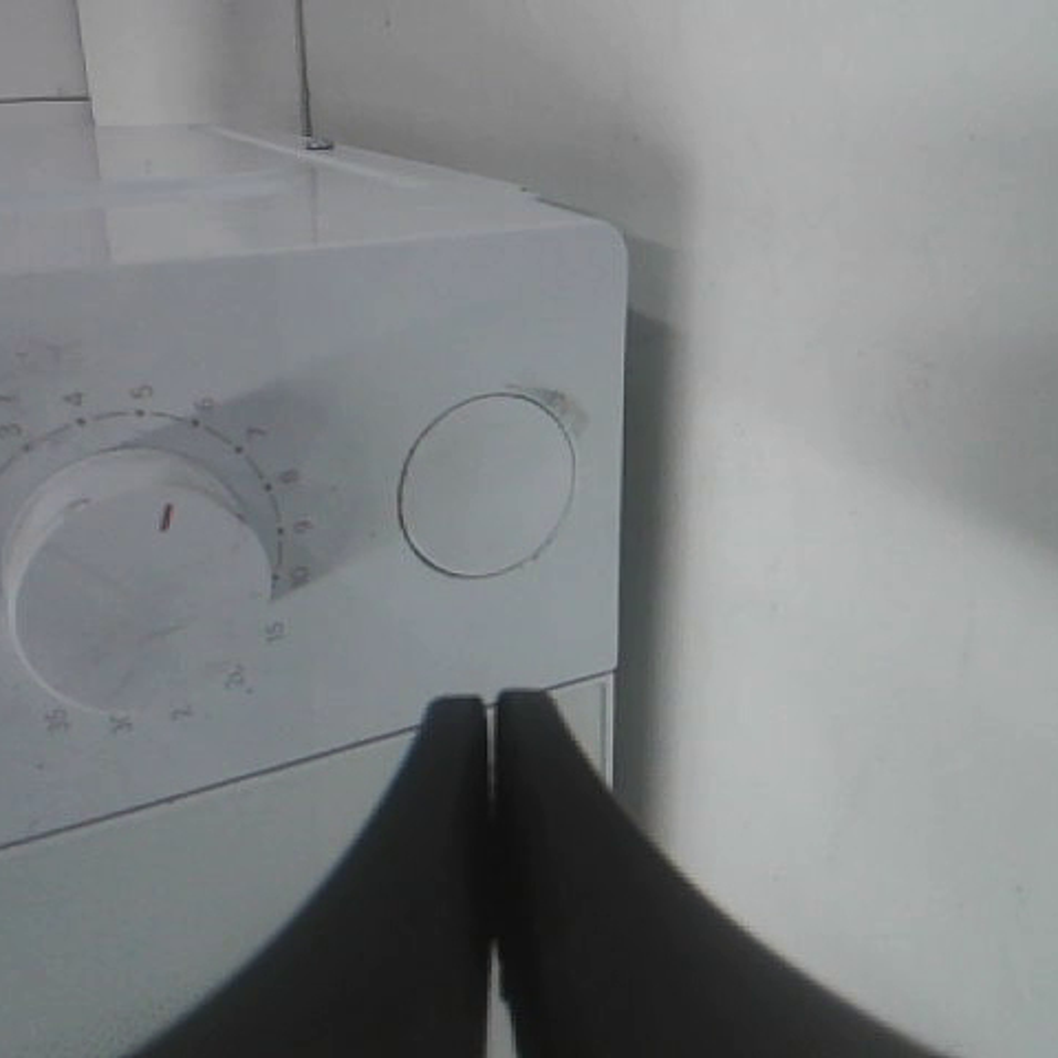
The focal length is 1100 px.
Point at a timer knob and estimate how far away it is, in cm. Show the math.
Pixel: (139, 574)
Opposite edges: (14, 639), (243, 519)
Span in pixels = √((243 − 14)² + (639 − 519)²) = 259 px
Physical span ≈ 3.5 cm
Distance from the camera = focal length × physical span ÷ span in pixels = 1100 × 3.5 ÷ 259 = 14.9 cm
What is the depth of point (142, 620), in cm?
16.3
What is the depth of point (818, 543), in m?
0.183
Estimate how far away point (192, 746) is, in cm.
19.3
